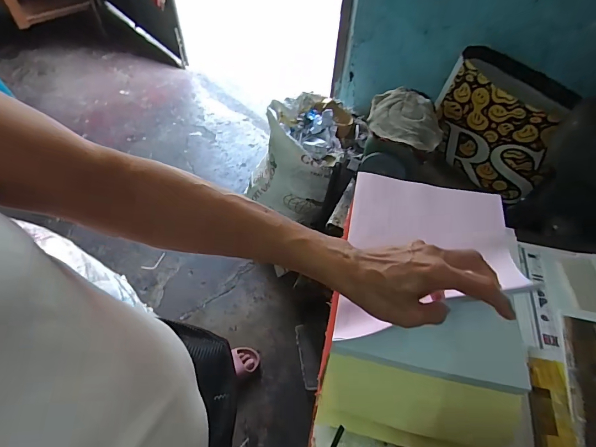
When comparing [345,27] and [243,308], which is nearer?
[345,27]

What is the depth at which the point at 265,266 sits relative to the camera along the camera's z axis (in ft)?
5.334

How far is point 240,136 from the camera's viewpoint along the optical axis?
229.4 centimetres

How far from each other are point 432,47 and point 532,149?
48.8cm

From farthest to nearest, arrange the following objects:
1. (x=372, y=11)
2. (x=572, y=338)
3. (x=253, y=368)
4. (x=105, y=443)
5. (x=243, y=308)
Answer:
(x=243, y=308) > (x=253, y=368) > (x=372, y=11) > (x=572, y=338) > (x=105, y=443)

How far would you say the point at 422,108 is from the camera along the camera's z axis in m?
0.893

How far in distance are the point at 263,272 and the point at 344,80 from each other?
89.3 cm

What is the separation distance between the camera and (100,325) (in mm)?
277

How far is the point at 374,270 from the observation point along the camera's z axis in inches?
13.18

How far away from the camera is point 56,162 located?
0.903ft

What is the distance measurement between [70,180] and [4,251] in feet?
0.360

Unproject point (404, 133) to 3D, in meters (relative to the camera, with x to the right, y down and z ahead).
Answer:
(0.246, -0.209, 0.841)

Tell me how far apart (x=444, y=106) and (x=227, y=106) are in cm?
186.2

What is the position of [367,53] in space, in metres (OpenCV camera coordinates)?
(0.254, -0.619, 1.319)

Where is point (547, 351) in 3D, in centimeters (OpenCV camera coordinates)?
(37.6, 19.3, 54.6)

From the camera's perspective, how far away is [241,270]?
65.26 inches

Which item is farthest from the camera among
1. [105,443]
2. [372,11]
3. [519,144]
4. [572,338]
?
[372,11]

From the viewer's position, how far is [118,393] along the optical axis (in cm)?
26.1

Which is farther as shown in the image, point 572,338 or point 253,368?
point 253,368

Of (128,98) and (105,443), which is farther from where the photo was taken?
(128,98)

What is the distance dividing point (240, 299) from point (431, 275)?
1326 mm

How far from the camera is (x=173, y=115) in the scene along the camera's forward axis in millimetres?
2408

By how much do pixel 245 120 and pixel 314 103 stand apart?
3.748ft
